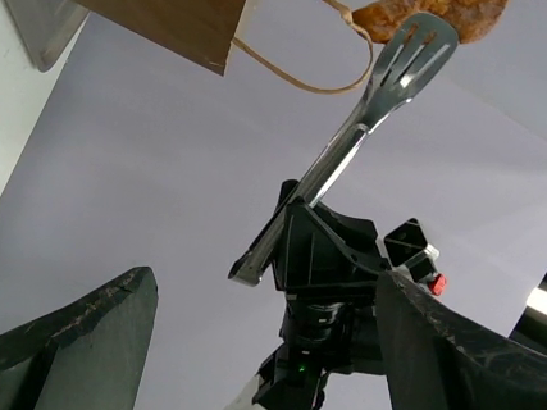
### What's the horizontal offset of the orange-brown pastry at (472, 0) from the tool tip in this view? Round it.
Right by 5 inches

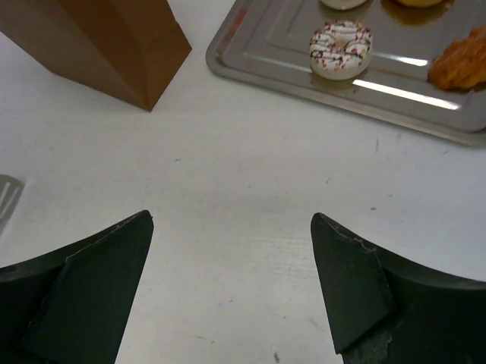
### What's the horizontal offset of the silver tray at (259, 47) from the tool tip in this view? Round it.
Right by 1 inch

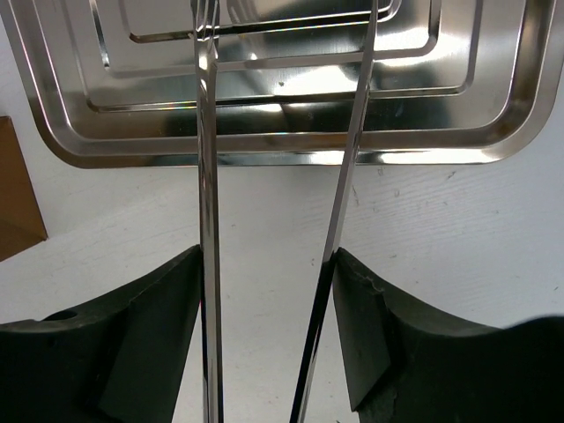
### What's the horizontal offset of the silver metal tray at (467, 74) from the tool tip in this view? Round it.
Right by 5 inches

